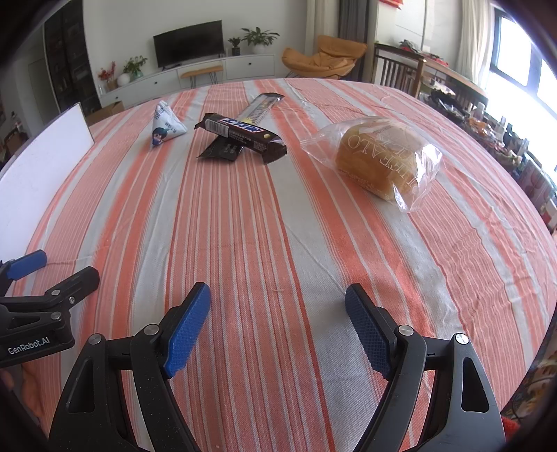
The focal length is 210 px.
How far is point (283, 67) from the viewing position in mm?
2097

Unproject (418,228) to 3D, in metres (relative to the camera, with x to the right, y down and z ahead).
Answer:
(0.118, -0.001, 0.149)

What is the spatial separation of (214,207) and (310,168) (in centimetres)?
9.6

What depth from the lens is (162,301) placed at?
116 millimetres

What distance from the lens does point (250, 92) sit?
14.62 inches

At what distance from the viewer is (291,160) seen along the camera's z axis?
206mm

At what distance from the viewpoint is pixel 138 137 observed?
0.890 ft

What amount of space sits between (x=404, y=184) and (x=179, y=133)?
0.888 feet

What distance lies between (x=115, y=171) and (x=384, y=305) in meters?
0.314

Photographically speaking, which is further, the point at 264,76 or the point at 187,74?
the point at 264,76

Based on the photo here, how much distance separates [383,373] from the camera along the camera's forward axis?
0.190ft

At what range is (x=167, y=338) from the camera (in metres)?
0.065

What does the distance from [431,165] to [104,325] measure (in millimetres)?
283

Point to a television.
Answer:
[189,42]

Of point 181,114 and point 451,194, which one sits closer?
point 451,194

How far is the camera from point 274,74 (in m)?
2.146

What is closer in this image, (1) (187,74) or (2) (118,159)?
(2) (118,159)

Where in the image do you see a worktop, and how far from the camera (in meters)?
(244, 223), 0.155 meters

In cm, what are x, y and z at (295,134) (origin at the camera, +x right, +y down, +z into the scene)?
(2.4, -11.7, 24.3)
